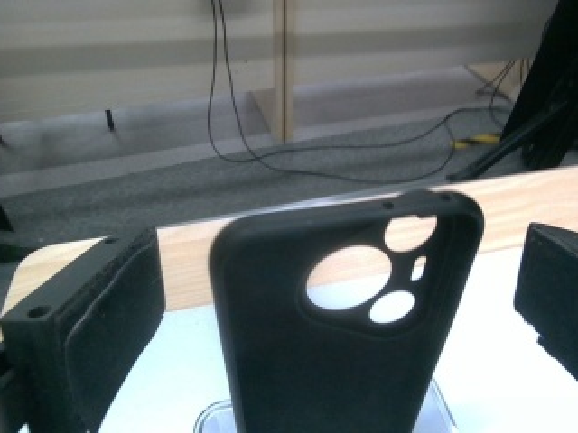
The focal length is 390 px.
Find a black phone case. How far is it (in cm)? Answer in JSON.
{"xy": [329, 370], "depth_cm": 14.0}
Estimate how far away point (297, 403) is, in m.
0.145
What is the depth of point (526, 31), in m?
1.546
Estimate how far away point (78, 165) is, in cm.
150.9
